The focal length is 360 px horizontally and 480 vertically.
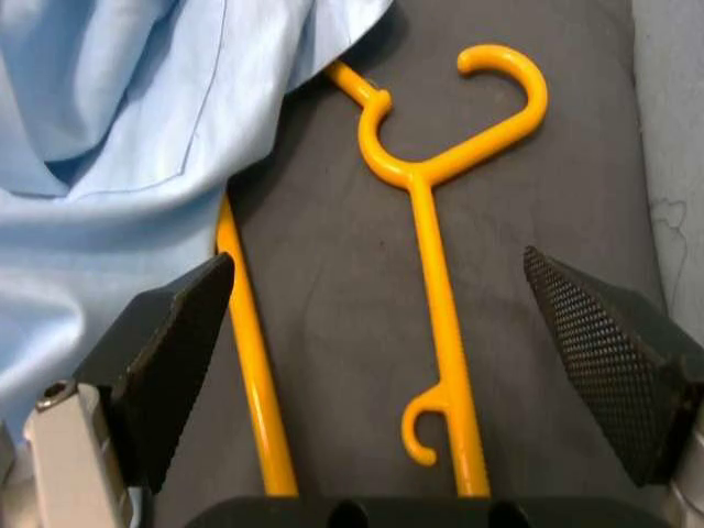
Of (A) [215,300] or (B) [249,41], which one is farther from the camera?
(B) [249,41]

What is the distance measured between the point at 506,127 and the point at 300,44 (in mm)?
115

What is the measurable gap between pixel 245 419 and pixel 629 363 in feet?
0.435

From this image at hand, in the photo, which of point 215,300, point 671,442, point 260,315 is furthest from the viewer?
point 260,315

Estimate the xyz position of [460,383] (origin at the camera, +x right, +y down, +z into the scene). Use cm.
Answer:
(4.4, 3.5, 13.8)

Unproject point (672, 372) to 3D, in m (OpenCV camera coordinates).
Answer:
(0.063, 0.016, 0.068)

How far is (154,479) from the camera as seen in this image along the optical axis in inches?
3.06

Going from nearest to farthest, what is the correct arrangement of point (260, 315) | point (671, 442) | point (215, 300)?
point (671, 442), point (215, 300), point (260, 315)

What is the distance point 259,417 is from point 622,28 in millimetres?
275

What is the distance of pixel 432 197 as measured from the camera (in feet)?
0.594

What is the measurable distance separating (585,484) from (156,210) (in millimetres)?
194

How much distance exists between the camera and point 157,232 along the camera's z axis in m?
0.163

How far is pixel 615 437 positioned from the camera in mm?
82

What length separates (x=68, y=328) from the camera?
0.467 ft

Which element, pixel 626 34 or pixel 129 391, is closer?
pixel 129 391

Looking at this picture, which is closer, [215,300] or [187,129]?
[215,300]

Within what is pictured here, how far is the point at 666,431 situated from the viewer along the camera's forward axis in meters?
0.069

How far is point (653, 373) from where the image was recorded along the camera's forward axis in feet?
0.232

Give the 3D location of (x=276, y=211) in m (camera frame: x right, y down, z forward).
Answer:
(-0.037, -0.021, 0.185)

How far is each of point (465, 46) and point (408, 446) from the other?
0.183m

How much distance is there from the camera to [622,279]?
0.163 m

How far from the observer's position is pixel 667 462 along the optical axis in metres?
0.071

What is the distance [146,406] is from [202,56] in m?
0.143
